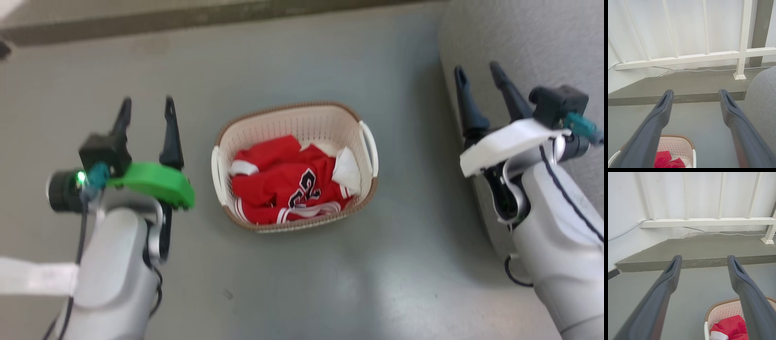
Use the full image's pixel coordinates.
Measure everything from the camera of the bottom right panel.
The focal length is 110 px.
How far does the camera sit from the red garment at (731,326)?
Approx. 15.5 inches.

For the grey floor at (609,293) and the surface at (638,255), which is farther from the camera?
The surface at (638,255).

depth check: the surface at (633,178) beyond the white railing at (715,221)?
No.

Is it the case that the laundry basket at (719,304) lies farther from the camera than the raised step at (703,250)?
No.

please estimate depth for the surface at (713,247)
Approx. 30.9 inches.

